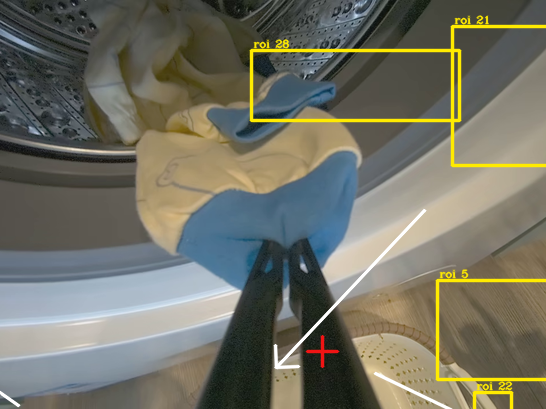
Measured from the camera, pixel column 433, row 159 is 12.1 cm away.
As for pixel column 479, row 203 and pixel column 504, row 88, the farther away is pixel column 479, row 203.
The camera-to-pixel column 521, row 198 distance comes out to 14.0 cm.
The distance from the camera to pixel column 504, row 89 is 9.1 cm.
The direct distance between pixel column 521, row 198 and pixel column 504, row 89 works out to 8.2 cm.
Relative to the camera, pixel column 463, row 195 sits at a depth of 15.3 cm.
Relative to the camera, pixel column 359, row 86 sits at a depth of 12.1 cm.
